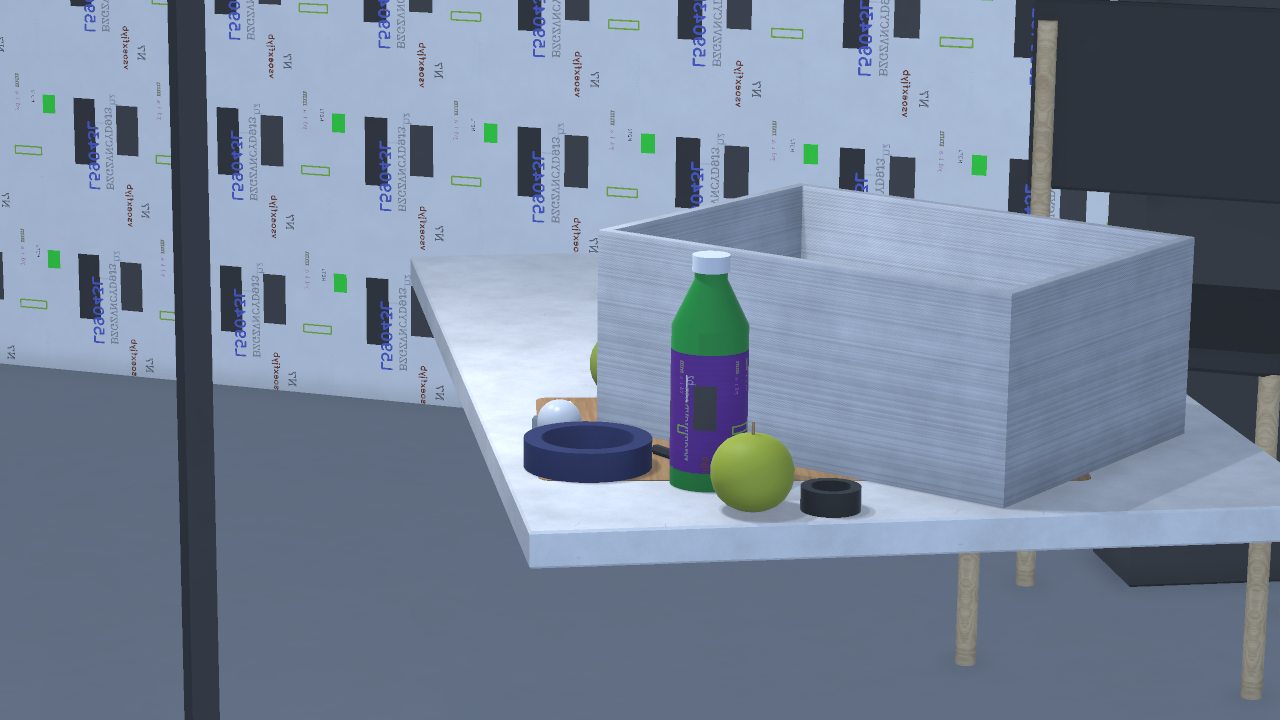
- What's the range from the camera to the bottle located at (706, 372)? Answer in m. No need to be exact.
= 2.4
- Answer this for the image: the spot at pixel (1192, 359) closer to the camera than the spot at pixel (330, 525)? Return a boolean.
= True
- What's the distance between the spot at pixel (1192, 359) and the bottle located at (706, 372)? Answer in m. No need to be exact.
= 1.7
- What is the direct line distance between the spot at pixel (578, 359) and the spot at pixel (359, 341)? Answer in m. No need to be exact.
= 2.7
